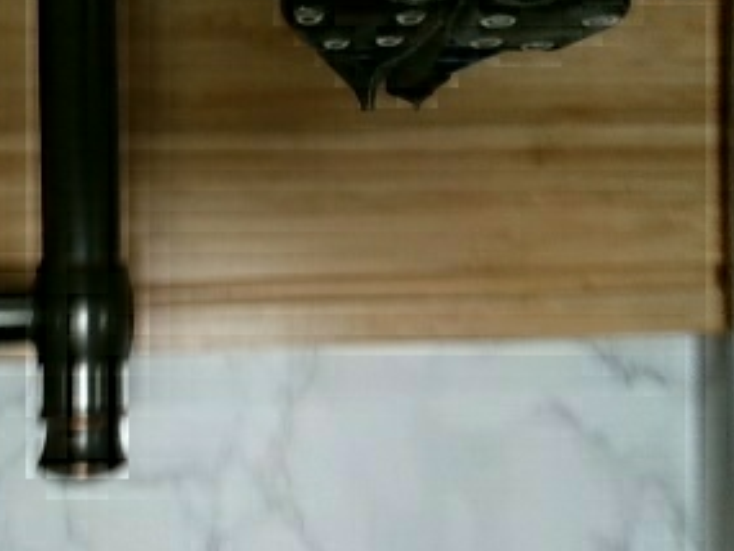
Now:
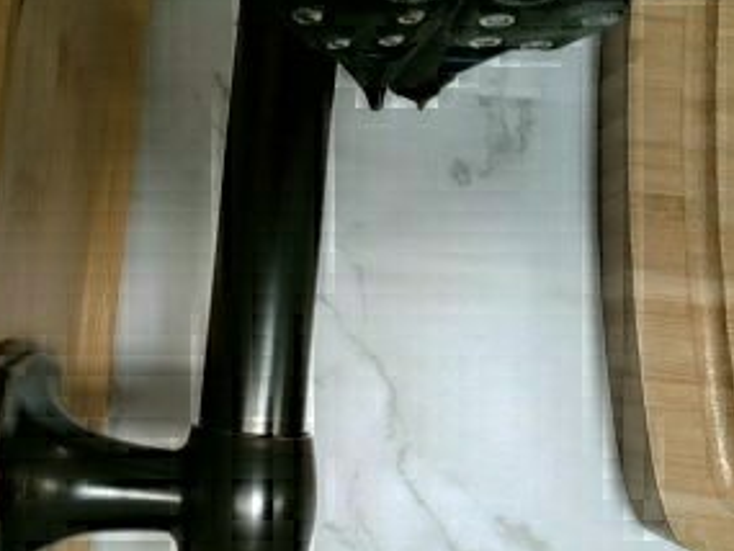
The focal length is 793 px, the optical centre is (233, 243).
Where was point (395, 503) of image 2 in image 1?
out of view
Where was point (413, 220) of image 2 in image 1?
out of view
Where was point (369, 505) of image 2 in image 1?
out of view
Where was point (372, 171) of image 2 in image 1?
out of view
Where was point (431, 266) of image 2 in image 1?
out of view
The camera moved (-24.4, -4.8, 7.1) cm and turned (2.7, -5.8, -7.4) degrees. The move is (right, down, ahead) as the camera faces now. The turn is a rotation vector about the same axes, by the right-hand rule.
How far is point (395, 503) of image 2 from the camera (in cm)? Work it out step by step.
Same point in image 1: out of view, so can't triangulate
Depth by eye ≈ 22.3 cm
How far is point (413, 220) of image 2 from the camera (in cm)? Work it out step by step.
Same point in image 1: out of view, so can't triangulate
Depth by eye ≈ 22.8 cm
